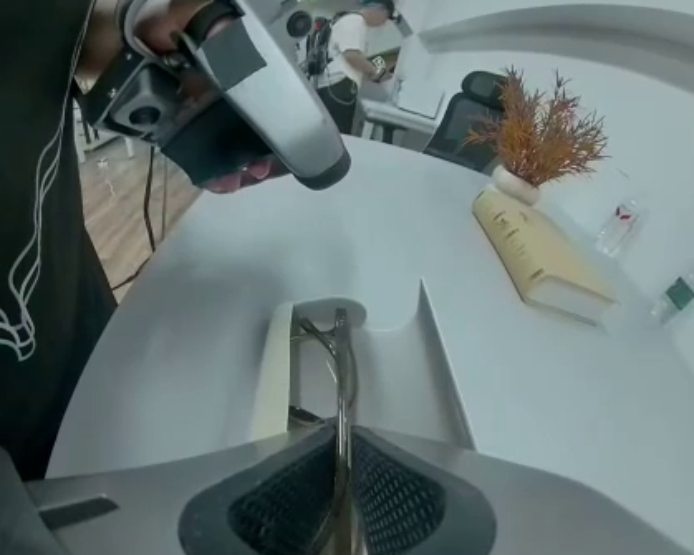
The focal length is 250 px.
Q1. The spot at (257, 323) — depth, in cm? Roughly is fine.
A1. 16 cm

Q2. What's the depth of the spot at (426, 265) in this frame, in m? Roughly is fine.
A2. 0.25 m

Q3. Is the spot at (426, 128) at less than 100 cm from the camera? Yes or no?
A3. no

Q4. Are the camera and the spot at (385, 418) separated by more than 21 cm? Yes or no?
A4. no

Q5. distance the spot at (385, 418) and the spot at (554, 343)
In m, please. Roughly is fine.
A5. 0.21 m

